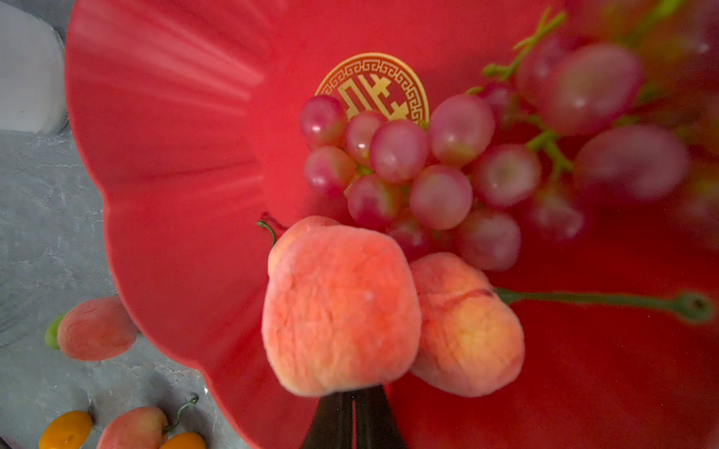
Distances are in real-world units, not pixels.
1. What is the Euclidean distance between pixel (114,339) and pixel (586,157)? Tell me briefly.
About 10.6 inches, straight-line.
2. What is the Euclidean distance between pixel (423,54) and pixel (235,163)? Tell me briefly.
About 4.3 inches, straight-line.
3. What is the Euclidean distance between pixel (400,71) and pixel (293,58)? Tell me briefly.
About 2.2 inches, straight-line.
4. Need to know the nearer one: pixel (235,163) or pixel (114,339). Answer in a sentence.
Pixel (235,163) sits closer.
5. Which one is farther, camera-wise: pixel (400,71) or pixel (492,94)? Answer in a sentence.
Pixel (400,71) is deeper.
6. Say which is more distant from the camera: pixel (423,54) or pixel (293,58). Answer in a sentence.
Pixel (293,58) is further.
